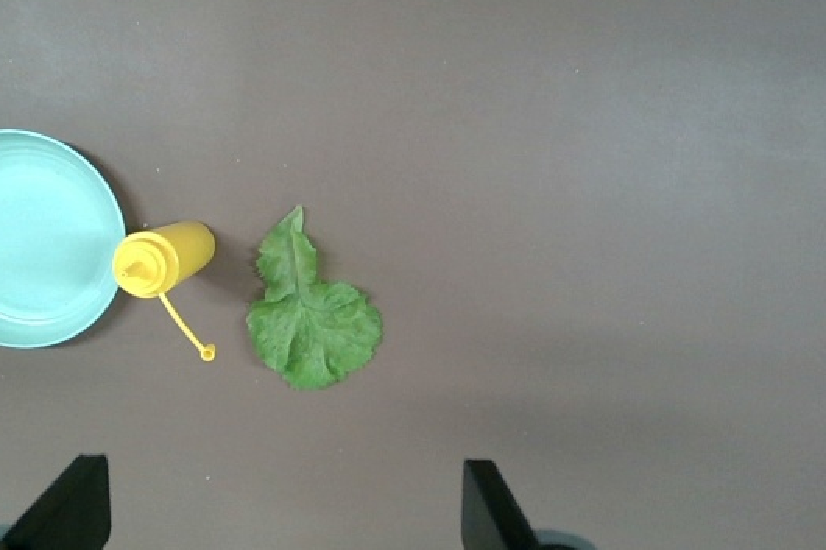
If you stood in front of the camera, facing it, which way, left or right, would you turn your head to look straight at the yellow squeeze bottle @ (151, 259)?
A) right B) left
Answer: A
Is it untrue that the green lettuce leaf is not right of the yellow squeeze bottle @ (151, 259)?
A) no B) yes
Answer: B
